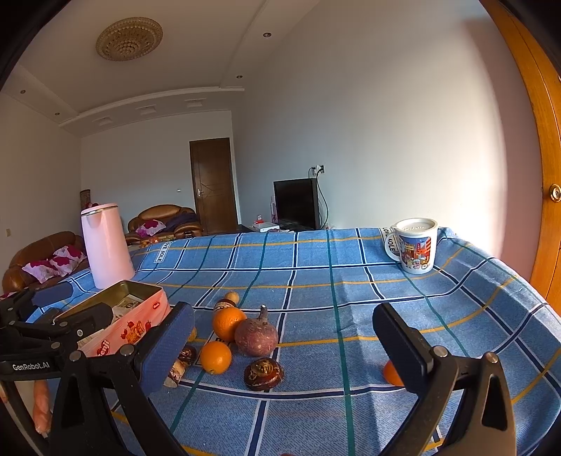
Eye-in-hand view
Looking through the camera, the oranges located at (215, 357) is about 20cm away.
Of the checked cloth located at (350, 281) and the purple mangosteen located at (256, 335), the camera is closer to the purple mangosteen.
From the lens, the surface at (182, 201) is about 401cm away.
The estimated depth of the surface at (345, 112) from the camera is 135cm.
